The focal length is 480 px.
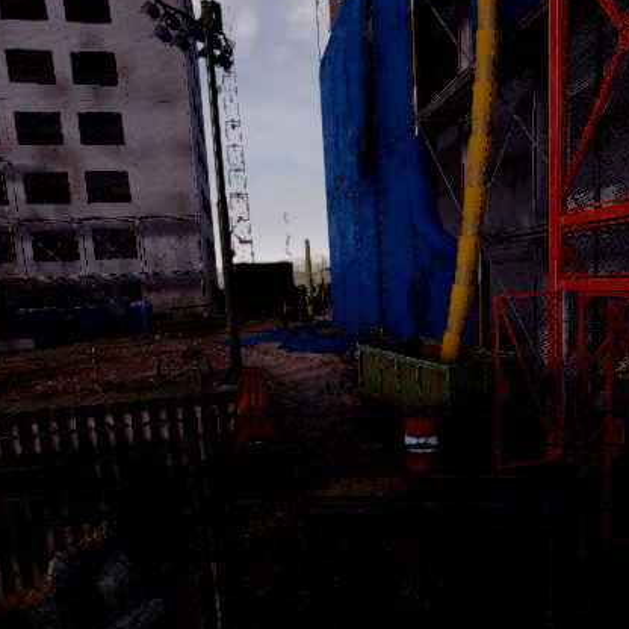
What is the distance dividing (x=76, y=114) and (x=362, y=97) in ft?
83.1

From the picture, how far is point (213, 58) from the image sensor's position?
15114 millimetres

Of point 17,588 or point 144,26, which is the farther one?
point 144,26

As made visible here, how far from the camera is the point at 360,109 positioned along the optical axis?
1973cm

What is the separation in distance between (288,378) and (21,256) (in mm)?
28548

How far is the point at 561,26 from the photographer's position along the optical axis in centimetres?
666

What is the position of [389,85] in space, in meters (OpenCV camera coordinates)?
(2.68, -7.97, 17.42)

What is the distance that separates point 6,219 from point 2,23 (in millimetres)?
13157

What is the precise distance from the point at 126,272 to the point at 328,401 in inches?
1120

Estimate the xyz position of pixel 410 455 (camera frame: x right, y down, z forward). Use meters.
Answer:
(1.63, 2.41, 7.92)

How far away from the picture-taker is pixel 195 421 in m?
2.09

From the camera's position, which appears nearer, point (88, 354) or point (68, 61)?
point (88, 354)

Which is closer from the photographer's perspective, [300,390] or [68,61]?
[300,390]

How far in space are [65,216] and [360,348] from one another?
32.2m

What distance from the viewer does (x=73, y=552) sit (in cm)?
1449

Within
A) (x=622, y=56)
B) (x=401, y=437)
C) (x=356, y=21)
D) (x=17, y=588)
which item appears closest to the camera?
(x=622, y=56)

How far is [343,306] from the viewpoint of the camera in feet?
91.4

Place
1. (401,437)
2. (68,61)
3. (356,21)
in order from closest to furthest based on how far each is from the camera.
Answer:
(401,437) → (356,21) → (68,61)

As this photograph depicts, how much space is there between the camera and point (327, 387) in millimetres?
14589

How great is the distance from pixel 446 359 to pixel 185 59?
3531cm

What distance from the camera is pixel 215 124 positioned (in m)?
15.2

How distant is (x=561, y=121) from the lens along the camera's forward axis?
6.74 metres

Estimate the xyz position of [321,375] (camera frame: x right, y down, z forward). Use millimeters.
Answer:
(262, 2159, 16491)
